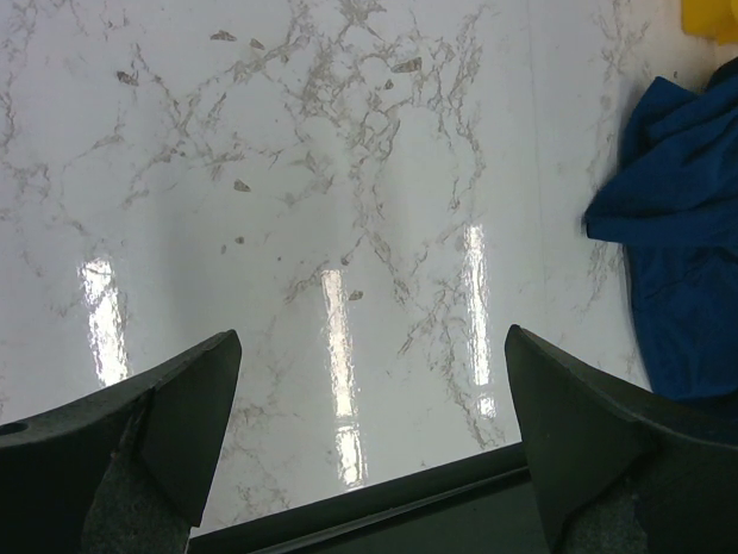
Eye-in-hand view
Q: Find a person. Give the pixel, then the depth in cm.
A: I can't spot any person.
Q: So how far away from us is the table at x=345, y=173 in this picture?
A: Around 31.9 centimeters.
